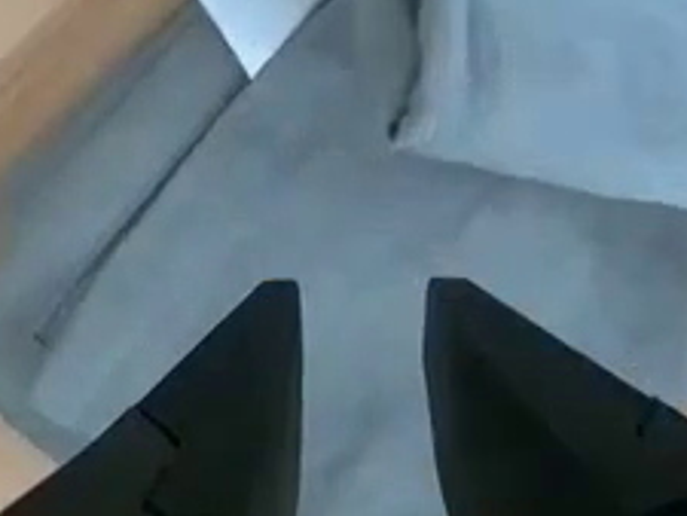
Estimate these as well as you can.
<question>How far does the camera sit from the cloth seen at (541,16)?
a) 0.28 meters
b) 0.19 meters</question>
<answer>b</answer>
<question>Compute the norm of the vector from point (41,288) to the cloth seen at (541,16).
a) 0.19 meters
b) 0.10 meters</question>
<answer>b</answer>
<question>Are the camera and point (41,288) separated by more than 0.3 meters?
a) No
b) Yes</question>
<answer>a</answer>
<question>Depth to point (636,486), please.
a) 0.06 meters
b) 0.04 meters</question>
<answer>a</answer>
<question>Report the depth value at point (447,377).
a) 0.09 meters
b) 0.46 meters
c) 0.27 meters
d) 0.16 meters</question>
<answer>a</answer>
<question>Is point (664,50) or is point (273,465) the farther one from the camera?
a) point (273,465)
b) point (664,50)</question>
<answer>b</answer>
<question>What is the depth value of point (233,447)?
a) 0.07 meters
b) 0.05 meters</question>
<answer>a</answer>
